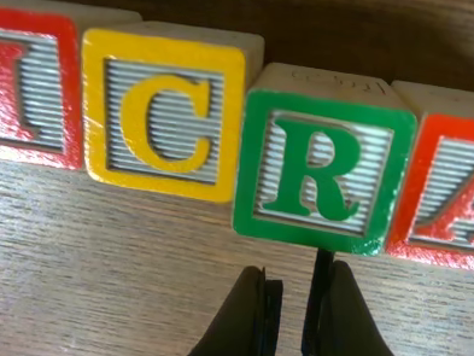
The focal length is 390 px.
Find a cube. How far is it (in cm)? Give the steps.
Position in the image: (329, 123)
Edges: (241, 146), (403, 171)
Apparent span = √((403 - 241)² + (171 - 146)²) = 164 px
Real span ≈ 2.9 cm
Distance = focal length × real span / apparent span = 390 × 2.9 / 164 = 6.9 cm
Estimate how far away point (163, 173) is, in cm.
7.6
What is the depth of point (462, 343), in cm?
12.1
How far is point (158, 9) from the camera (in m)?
0.094
